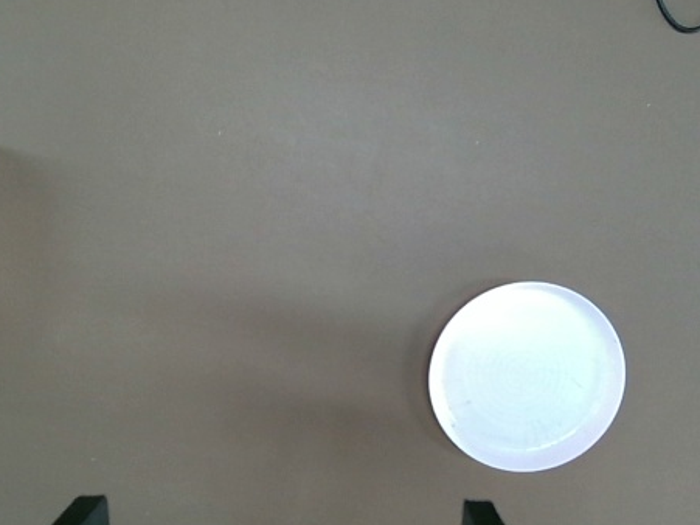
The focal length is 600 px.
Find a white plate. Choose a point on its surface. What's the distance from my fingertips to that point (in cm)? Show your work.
Where the fingertips would meet: pixel (291, 514), depth ~ 16.4 cm
White plate: pixel (525, 379), depth ~ 58.8 cm
Ahead = object depth - fingertip depth = 58.8 - 16.4 = 42.4 cm
Right of the fingertips ~ 20.1 cm
Down from the fingertips ~ 2.2 cm
Total distance = sqrt(ahead**2 + right**2 + down**2) = sqrt(42.4**2 + 20.1**2 + 2.2**2) = 47.0 cm
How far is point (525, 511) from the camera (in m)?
0.610
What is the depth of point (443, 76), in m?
0.556
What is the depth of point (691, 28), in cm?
54.3
